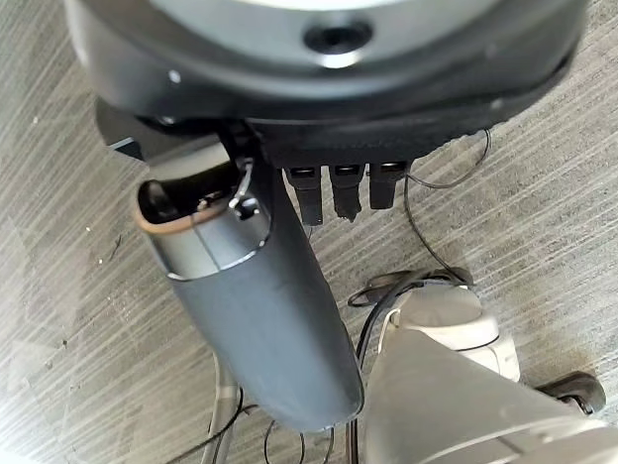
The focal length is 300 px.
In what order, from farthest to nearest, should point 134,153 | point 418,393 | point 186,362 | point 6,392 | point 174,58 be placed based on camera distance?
point 6,392 → point 186,362 → point 418,393 → point 134,153 → point 174,58

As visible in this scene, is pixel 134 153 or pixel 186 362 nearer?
pixel 134 153

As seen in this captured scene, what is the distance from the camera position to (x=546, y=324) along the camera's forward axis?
54.7 centimetres

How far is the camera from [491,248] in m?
0.571

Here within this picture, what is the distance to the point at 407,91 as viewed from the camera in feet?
0.165

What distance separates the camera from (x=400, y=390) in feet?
0.714

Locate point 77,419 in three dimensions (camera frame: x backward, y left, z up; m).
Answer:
(-1.015, 0.810, -0.658)

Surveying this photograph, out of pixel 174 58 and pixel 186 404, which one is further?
pixel 186 404

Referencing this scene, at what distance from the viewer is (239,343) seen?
76mm

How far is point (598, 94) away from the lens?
1.664ft

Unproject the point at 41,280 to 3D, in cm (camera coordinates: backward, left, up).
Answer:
(-105.1, 95.6, -17.2)

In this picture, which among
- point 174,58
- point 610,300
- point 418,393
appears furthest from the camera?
point 610,300

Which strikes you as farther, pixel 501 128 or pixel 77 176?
pixel 77 176

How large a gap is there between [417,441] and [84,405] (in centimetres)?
127.1

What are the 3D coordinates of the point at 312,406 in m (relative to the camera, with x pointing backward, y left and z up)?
(-0.089, -0.001, -0.053)

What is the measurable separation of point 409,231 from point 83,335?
108.6 centimetres

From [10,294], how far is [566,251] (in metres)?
1.731

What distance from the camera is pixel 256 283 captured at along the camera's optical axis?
0.069 metres

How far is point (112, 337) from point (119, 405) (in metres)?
0.222

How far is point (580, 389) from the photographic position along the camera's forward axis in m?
0.514

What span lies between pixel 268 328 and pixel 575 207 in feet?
2.159

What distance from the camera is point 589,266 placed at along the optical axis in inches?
20.51

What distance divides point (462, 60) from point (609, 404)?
30.11 inches
